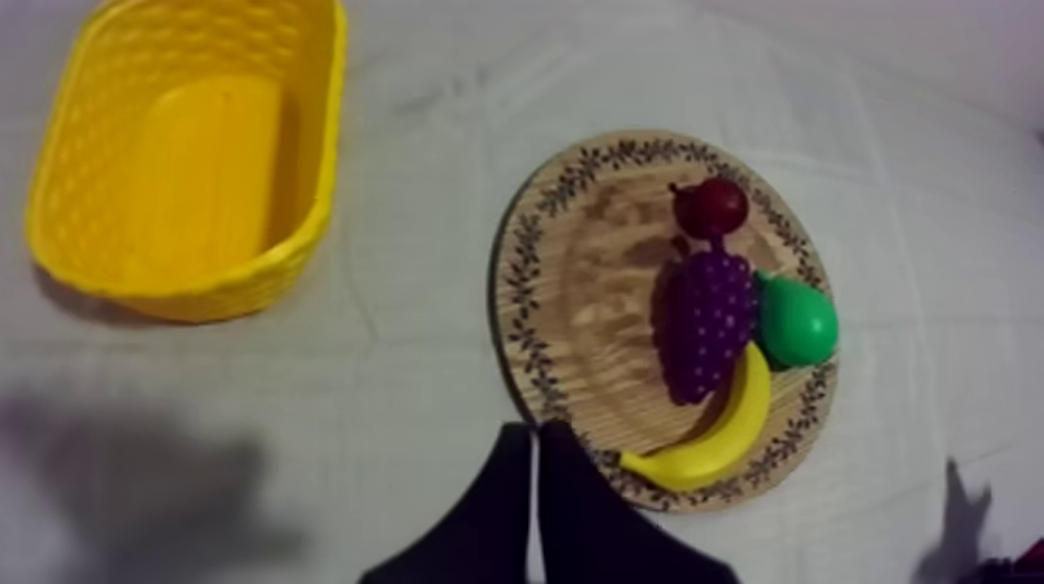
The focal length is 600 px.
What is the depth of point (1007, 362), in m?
0.589
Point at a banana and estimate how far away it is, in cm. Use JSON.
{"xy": [693, 463], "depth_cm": 40.3}
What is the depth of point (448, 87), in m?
0.492
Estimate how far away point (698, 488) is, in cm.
41.3
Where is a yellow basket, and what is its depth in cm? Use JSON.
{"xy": [182, 185], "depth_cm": 39.5}
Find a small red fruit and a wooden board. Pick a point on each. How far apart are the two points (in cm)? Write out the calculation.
Small red fruit: pixel (712, 207), depth ~ 48.5 cm
Wooden board: pixel (589, 230), depth ~ 47.6 cm
Offset in the image plane ~ 10.9 cm
Depth offset = 48.5 - 47.6 = 0.9 cm
Distance = sqrt(offset in the image plane**2 + depth offset**2) = sqrt(10.9**2 + 0.9**2) = 10.9 cm
